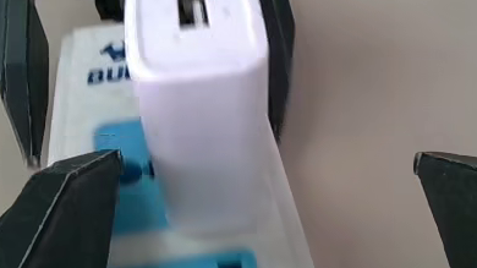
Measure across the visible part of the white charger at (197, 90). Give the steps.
Real size: about 2.5 cm
Edge pixels: (135, 95), (267, 85)
Size in pixels = sqrt((267 - 135)^2 + (95 - 85)^2) = 132 px
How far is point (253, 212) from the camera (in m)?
0.111
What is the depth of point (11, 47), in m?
0.146
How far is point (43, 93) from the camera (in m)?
0.153
